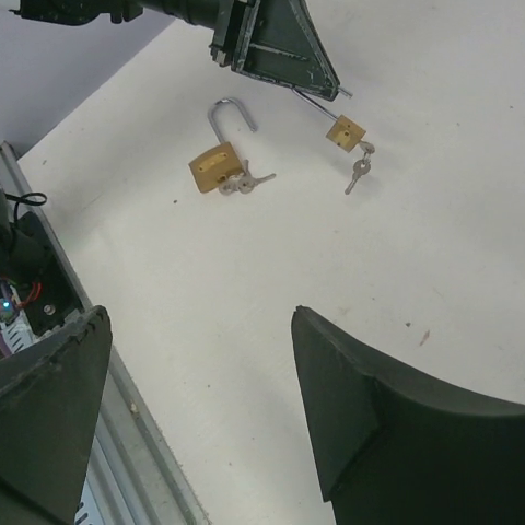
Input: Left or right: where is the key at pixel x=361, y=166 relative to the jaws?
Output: right
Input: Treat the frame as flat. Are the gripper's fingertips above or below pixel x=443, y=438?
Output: above
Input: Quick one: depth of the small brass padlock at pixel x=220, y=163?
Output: 49.1 centimetres
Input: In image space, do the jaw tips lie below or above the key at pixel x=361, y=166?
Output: below
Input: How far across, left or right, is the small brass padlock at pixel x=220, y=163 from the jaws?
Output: right: 1.7 centimetres
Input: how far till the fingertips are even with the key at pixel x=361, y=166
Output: 26.1 centimetres
